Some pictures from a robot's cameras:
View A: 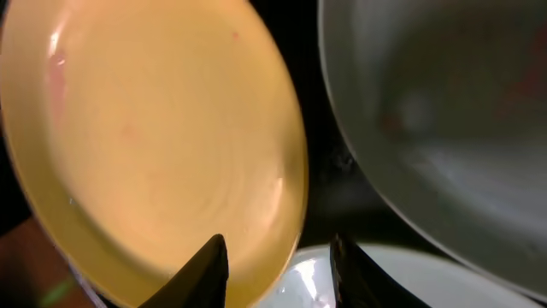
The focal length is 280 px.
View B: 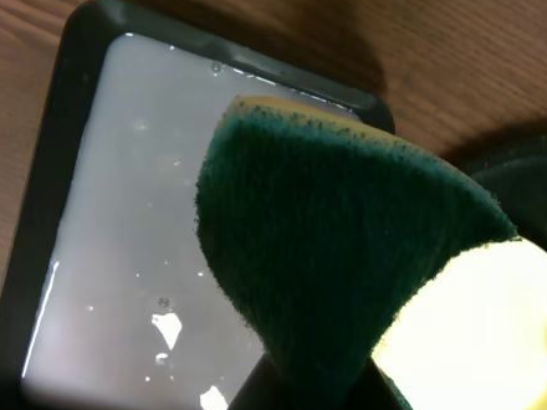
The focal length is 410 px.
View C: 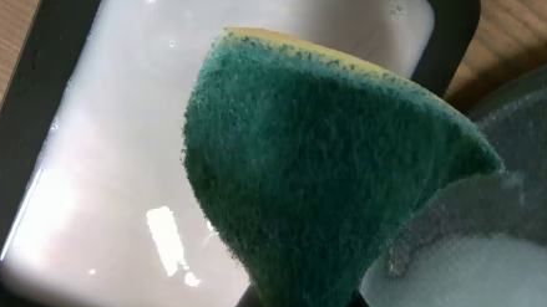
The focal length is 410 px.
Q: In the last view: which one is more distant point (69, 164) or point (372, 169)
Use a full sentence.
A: Between point (69, 164) and point (372, 169), the object deeper in the scene is point (69, 164).
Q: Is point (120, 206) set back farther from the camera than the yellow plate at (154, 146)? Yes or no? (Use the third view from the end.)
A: yes
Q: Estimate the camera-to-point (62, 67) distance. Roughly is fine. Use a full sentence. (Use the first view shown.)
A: The camera is separated from point (62, 67) by 159 millimeters.
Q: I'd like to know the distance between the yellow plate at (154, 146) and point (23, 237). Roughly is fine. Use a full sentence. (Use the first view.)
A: The yellow plate at (154, 146) and point (23, 237) are 184 millimeters apart.
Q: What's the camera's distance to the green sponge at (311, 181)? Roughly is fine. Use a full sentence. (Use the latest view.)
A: The distance between the lens and the green sponge at (311, 181) is 65 millimeters.
